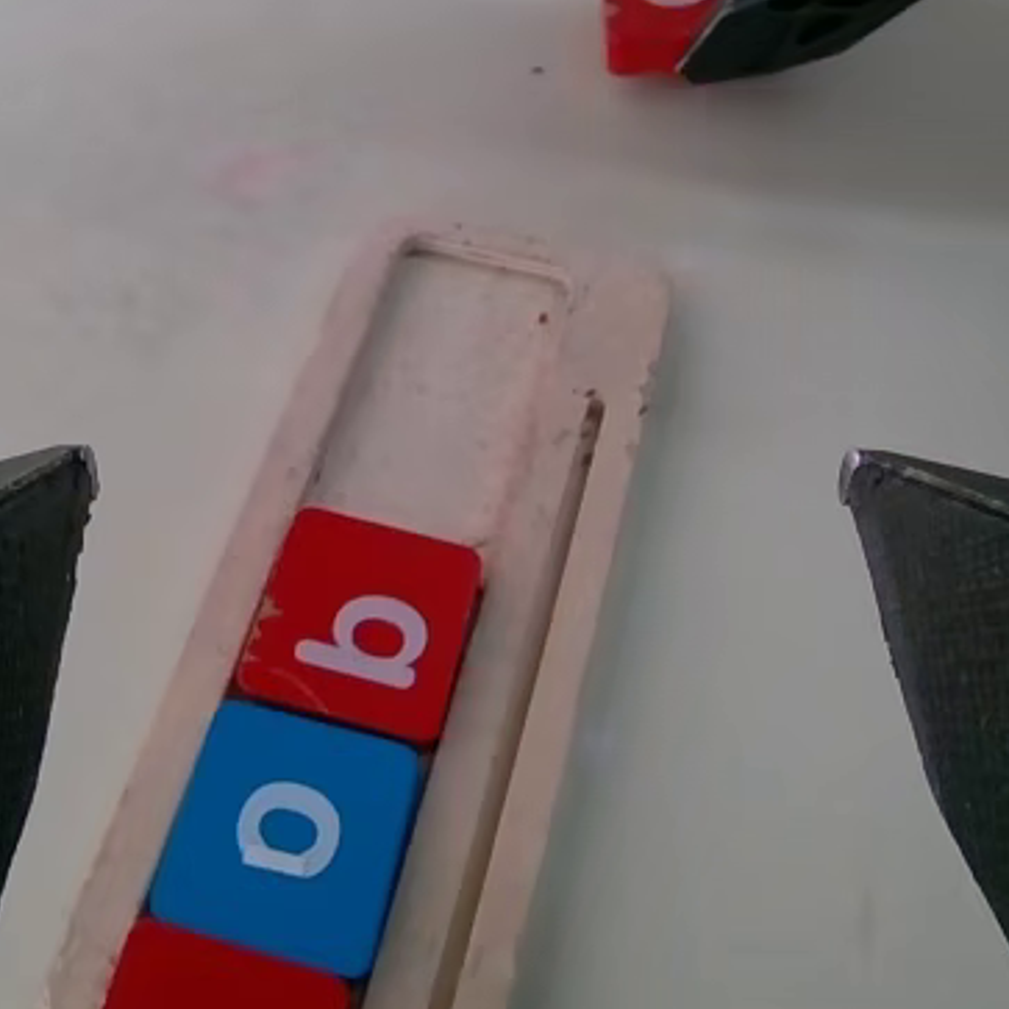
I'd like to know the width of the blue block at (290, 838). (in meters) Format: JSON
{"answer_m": 0.031}
